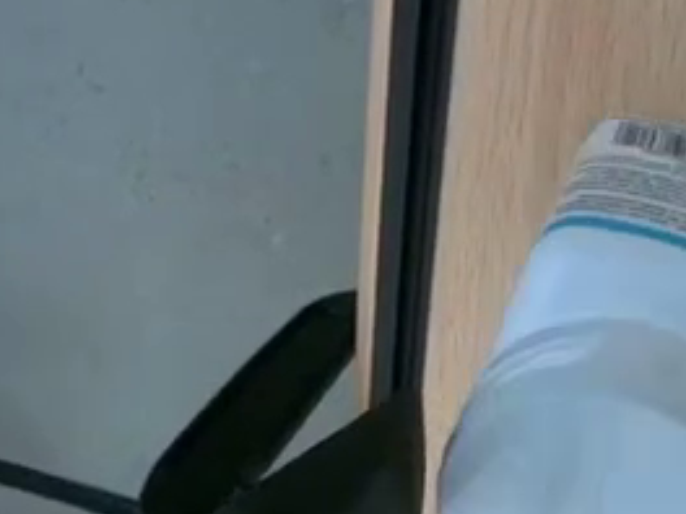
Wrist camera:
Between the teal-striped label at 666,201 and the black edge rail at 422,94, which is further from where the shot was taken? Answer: black edge rail
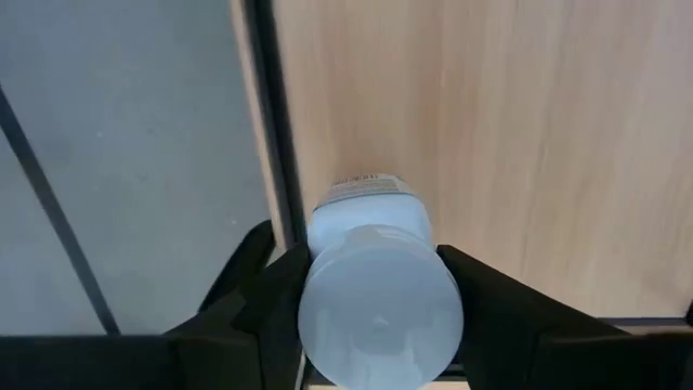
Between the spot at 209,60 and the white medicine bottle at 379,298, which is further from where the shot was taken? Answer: spot at 209,60
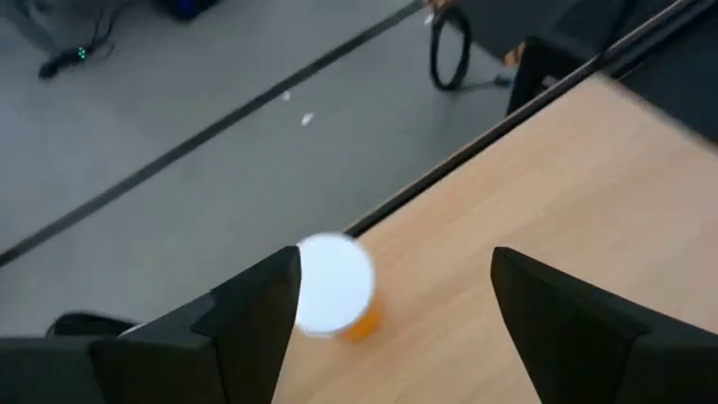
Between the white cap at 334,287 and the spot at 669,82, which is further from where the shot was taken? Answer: spot at 669,82
